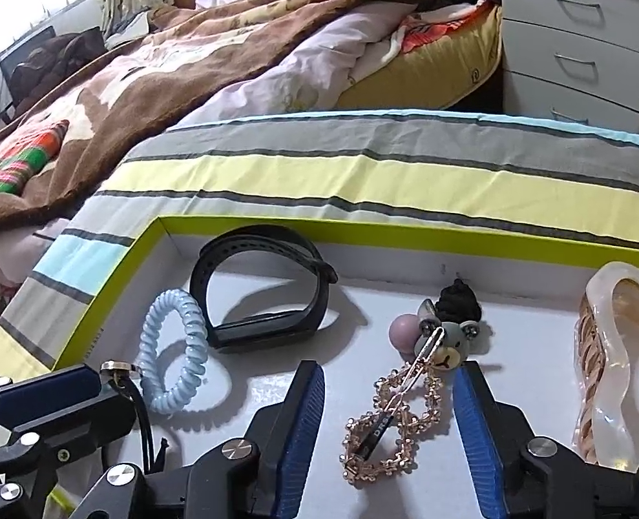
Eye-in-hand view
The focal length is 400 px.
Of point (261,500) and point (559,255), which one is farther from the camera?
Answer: Point (559,255) sits farther back.
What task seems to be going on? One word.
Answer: Sorting
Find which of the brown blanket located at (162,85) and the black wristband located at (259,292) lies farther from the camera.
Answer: The farther one is the brown blanket.
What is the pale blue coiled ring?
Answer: A spiral hair tie
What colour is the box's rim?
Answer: The box's rim is yellow-green.
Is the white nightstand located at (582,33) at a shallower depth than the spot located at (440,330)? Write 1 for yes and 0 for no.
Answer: 0
